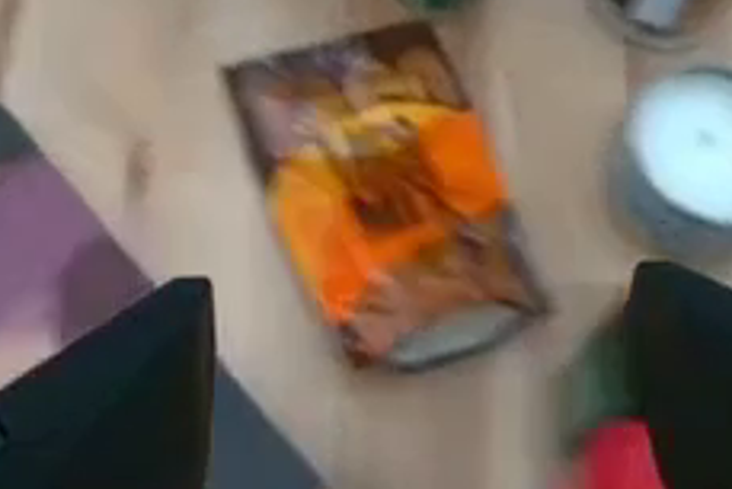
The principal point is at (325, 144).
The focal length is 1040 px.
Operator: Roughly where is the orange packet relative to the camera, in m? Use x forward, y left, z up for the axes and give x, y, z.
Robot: (0.338, -0.019, -0.016)
